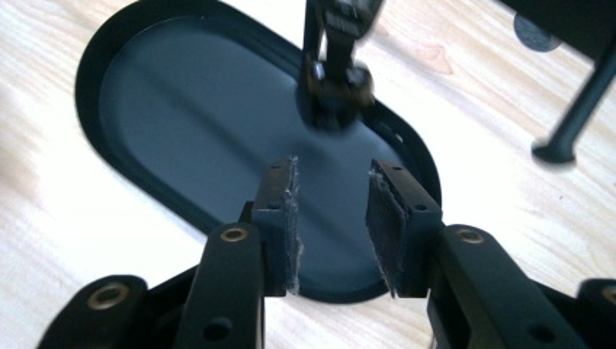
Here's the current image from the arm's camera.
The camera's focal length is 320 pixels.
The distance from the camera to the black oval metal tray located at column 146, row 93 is 26.1 centimeters.
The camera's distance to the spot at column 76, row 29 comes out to 26.7 centimeters.
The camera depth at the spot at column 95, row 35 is 23.8 centimeters.
